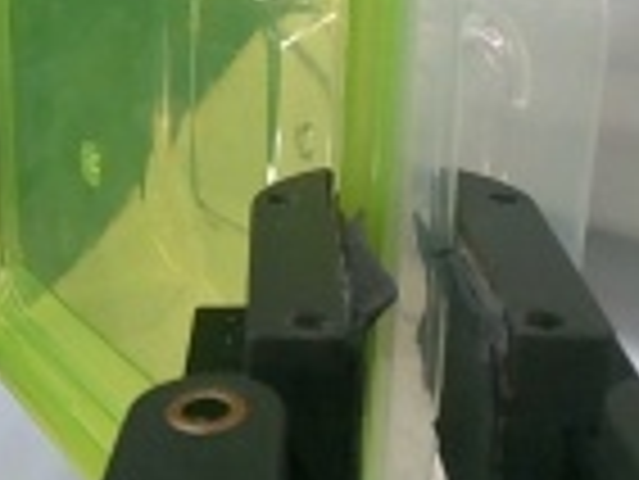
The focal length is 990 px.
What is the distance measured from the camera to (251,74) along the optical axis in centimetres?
17.5

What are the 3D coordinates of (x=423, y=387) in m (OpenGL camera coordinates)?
(0.011, -0.015, -0.103)

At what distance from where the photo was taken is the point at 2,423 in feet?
1.768

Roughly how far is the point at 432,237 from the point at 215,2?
9.2 cm

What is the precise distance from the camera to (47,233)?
22.8 centimetres

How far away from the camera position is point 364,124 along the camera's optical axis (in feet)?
0.320

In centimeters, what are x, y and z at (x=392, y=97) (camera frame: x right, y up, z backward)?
(0.7, 1.4, -9.6)

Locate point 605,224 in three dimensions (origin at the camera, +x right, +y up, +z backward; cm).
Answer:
(10.6, 0.6, -37.0)

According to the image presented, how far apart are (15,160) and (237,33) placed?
8.3 cm

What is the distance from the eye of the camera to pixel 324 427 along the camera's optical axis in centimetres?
7.5

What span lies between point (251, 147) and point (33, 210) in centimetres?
7.5

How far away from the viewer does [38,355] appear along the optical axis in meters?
0.226

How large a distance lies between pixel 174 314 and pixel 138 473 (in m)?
0.142

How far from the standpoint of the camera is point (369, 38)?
9.6 cm

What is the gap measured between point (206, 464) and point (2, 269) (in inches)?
7.66

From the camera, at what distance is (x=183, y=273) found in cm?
20.1

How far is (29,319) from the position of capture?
23.3 centimetres
